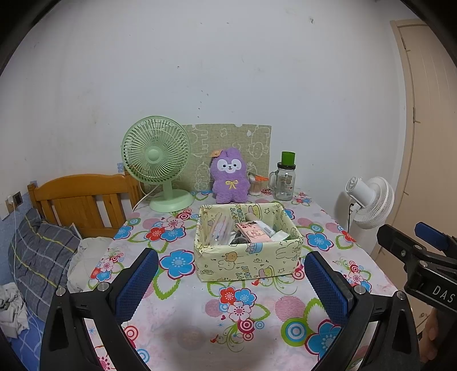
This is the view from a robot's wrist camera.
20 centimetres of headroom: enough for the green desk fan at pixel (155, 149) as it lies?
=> no
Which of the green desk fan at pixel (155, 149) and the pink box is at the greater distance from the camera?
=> the green desk fan
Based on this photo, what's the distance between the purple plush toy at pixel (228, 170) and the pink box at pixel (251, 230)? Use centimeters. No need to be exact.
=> 35 centimetres
